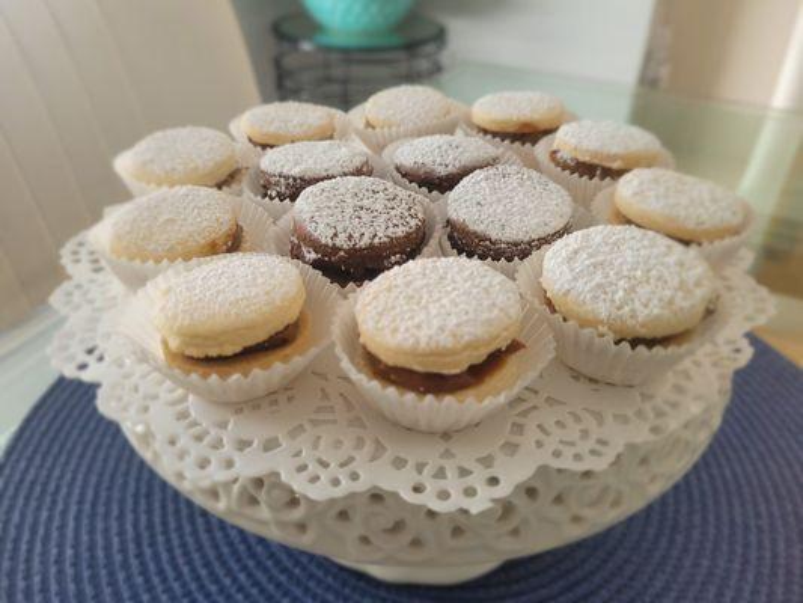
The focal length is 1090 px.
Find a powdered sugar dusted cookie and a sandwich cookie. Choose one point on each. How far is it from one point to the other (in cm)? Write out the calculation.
Powdered sugar dusted cookie: at (627, 282), depth ≈ 35.4 cm
Sandwich cookie: at (439, 324), depth ≈ 33.7 cm
Offset across the image ≈ 6.3 cm
Depth offset = 35.4 - 33.7 = 1.7 cm
Total distance = sqrt(offset across the image^2 + depth offset^2) = sqrt(6.3^2 + 1.7^2) = 6.5 cm
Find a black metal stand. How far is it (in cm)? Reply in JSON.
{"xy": [351, 59], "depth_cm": 79.5}
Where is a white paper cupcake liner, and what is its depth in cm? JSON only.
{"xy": [241, 382], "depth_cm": 34.0}
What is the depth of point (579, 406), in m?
0.349
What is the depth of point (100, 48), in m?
0.550
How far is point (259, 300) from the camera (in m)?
0.345
